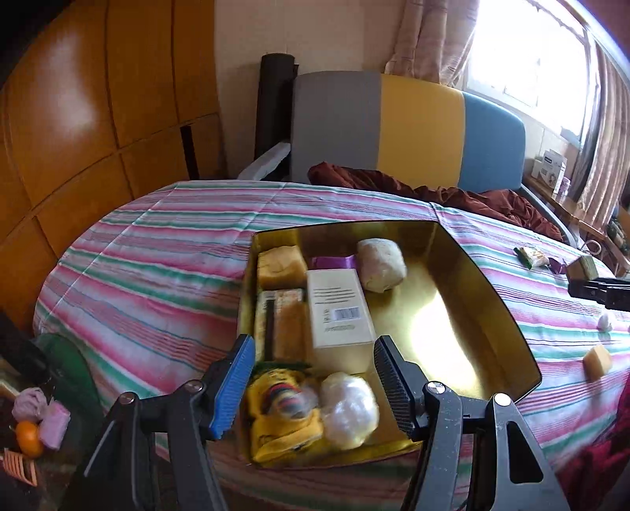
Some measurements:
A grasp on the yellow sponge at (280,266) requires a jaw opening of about 6 cm.
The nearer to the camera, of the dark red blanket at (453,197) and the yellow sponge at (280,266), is the yellow sponge.
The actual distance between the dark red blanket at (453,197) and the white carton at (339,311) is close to 47 cm.
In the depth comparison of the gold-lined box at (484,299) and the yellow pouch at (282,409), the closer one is the yellow pouch.
